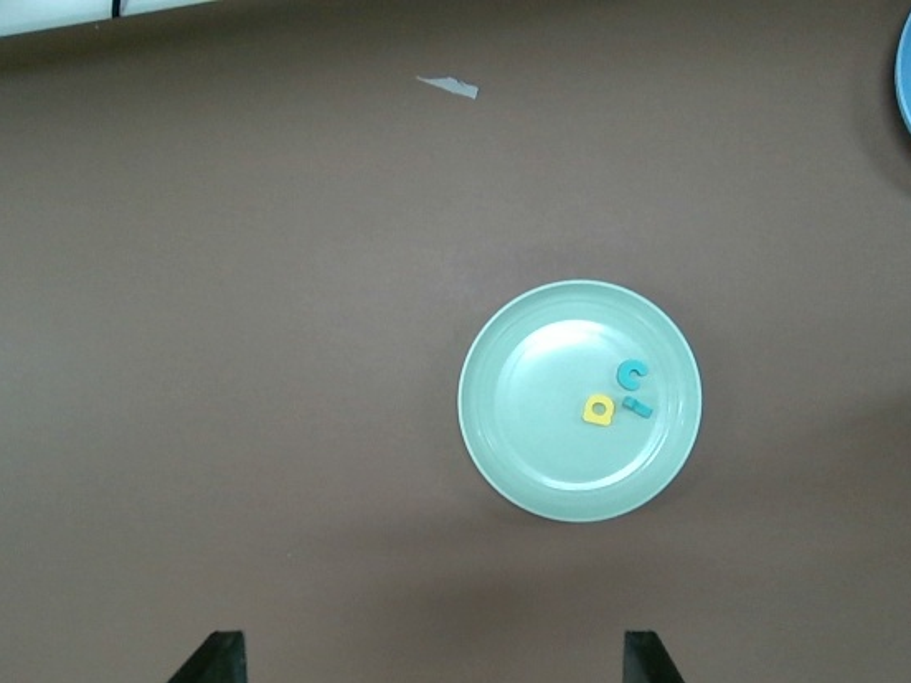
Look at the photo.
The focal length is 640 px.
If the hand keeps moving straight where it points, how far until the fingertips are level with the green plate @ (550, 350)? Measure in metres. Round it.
Roughly 0.38 m
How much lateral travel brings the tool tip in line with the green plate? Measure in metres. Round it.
0.07 m right
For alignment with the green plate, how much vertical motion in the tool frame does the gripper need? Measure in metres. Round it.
0.07 m up
